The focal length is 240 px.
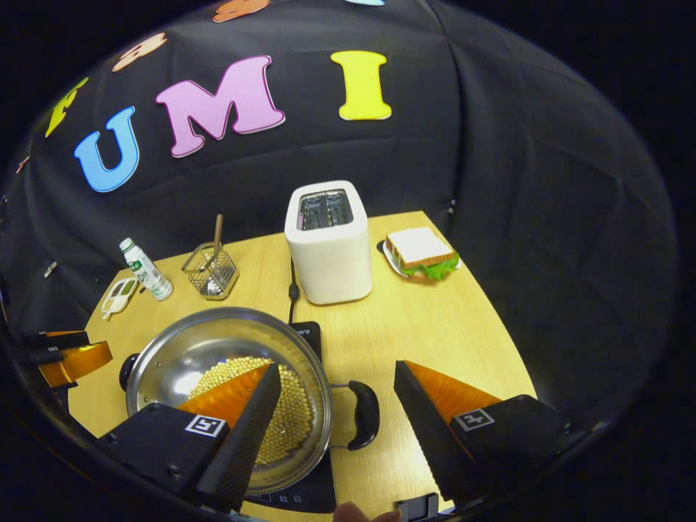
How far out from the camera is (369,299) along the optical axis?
40.8 cm

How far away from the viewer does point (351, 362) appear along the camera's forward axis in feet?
1.032

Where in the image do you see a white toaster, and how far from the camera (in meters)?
(328,243), 0.313 meters

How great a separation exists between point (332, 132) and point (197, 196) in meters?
0.494

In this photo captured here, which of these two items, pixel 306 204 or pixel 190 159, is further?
pixel 190 159

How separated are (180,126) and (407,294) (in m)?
0.825

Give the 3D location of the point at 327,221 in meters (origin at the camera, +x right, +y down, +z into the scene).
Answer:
(-0.031, -0.067, 0.345)

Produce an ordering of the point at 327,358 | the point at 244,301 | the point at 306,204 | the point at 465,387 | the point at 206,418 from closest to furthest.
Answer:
the point at 206,418
the point at 465,387
the point at 327,358
the point at 306,204
the point at 244,301

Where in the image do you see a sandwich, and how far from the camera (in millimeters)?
(423, 254), 402 millimeters

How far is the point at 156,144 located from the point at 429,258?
0.868 m

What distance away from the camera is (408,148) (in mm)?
681

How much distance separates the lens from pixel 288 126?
0.567m

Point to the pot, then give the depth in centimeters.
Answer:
(209,355), 22.6 centimeters

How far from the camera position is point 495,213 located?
70.8 centimetres

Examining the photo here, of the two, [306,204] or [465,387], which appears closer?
[465,387]

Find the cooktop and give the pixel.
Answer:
[307,335]

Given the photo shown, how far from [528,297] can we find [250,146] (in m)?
1.079

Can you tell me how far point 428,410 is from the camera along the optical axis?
0.262ft

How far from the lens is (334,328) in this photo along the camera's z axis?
369 millimetres

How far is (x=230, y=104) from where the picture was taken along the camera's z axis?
47.1 cm

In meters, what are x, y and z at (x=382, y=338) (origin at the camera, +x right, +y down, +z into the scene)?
(0.054, 0.136, 0.340)
